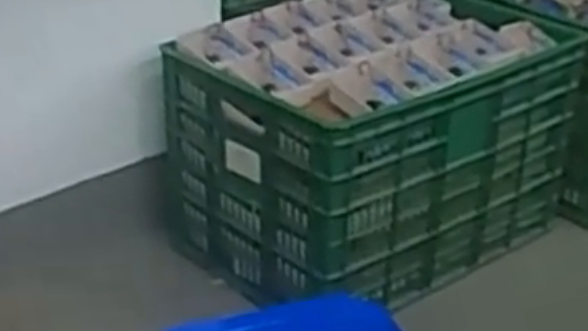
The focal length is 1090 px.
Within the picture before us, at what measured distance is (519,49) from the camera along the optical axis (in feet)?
6.559

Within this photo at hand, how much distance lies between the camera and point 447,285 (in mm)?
2003

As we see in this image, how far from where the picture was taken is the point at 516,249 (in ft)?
6.835

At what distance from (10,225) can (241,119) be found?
19.76 inches

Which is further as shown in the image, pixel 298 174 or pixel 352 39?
pixel 352 39

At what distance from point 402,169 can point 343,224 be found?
16.2 cm

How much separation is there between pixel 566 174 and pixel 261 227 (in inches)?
25.25

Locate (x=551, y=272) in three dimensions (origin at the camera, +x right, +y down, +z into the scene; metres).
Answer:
(0.471, 0.196, 2.012)

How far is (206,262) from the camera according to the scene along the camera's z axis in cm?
200.6

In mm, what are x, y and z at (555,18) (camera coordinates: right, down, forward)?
(499, -281, 2122)

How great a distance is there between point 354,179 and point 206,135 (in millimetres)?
310

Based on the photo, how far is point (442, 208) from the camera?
6.426ft

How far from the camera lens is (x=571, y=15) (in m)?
2.148

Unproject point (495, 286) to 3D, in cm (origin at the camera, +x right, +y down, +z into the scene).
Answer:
(36.3, 21.9, 197.6)

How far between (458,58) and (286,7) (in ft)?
1.130

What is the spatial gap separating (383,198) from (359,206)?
50 millimetres

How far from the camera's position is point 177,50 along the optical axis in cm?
187.8

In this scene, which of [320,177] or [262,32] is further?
[262,32]

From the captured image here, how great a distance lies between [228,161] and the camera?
6.225 ft

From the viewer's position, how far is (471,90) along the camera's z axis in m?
1.841
